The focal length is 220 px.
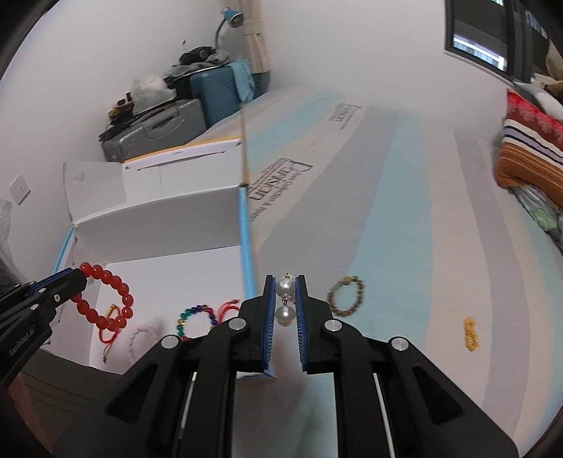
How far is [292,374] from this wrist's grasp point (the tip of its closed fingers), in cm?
17.2

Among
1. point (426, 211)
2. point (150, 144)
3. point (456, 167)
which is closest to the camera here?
point (426, 211)

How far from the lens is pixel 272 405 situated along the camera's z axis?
7.76 inches

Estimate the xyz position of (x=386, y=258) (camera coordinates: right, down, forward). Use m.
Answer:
(0.169, 0.049, 0.340)

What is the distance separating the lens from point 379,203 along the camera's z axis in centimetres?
44.4

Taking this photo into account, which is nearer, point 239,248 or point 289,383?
point 289,383

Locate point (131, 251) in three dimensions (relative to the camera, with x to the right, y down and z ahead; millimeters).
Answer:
(-289, 40, 324)

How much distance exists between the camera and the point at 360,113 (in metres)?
0.825

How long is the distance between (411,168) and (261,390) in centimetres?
64.6

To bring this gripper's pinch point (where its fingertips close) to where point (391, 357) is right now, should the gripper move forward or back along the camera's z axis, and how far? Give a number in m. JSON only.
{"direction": "back", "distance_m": 0.069}

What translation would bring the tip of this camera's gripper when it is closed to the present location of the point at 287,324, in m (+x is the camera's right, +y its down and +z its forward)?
(-0.001, 0.017, -0.014)

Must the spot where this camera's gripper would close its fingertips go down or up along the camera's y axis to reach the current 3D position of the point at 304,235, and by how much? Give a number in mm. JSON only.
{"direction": "up", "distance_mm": 27}

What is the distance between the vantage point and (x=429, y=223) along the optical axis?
398mm

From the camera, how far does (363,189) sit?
48.1 cm

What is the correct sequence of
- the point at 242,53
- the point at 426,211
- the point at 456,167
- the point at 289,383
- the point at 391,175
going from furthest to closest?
the point at 242,53 > the point at 456,167 > the point at 391,175 > the point at 426,211 > the point at 289,383

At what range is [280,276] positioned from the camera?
0.323m

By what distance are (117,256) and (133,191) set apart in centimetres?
21.3

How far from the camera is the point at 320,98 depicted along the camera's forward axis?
3.062 feet

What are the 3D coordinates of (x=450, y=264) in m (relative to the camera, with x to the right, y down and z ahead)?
(0.307, 0.065, 0.318)

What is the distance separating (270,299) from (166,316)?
26.6 cm

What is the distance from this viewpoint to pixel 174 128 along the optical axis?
72.3cm

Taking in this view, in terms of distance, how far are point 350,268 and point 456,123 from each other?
1.054 meters

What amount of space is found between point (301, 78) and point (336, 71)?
0.698 feet

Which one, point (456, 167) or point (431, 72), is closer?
point (456, 167)

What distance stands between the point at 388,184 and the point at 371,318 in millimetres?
355

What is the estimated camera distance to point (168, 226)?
0.303 meters
